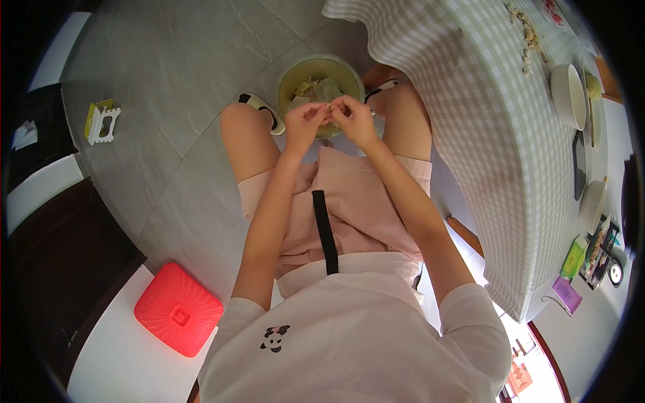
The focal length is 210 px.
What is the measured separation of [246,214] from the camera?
430 mm

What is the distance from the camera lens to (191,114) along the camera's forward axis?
2.502ft

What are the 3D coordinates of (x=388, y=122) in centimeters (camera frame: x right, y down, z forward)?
(14.6, -18.7, 41.5)

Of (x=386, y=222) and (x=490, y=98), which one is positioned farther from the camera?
(x=386, y=222)

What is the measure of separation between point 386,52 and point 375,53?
0.102 ft

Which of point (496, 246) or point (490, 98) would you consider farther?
point (496, 246)

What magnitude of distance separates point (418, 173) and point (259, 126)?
34.0 centimetres

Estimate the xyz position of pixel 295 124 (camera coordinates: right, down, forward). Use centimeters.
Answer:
(-4.8, -14.7, 34.8)

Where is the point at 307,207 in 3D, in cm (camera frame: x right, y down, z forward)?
(-2.9, 0.3, 41.3)

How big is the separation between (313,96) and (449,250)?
2.232ft

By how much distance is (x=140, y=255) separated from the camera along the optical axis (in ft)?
3.40

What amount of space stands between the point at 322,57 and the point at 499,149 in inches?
20.28

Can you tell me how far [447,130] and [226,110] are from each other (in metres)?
0.43

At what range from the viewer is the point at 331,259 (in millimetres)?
377

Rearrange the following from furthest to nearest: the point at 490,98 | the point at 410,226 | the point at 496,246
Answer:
the point at 496,246, the point at 410,226, the point at 490,98

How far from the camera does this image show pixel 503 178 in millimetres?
239

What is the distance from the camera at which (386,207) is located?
1.281ft

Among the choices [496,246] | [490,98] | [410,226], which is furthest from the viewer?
[496,246]

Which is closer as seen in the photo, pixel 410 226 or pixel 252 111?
pixel 410 226

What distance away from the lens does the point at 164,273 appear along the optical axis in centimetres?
94.4

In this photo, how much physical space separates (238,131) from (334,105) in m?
0.19

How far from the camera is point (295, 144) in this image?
35.5cm

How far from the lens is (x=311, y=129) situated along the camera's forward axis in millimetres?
358
